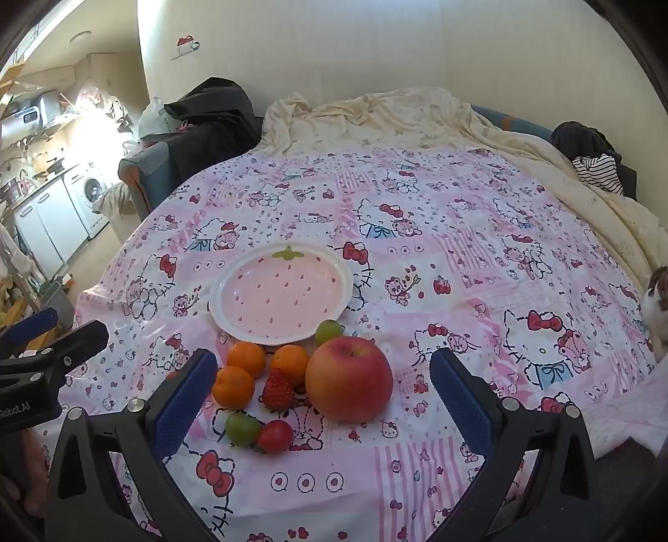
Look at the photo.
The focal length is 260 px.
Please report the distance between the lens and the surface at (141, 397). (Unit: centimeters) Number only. 22.5
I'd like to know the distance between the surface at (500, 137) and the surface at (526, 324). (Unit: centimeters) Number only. 95.6
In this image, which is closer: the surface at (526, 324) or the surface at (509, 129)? surface at (526, 324)
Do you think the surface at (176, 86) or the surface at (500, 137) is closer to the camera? surface at (500, 137)
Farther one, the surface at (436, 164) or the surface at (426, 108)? surface at (426, 108)
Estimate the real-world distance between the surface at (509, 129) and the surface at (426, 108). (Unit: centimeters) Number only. 54.3
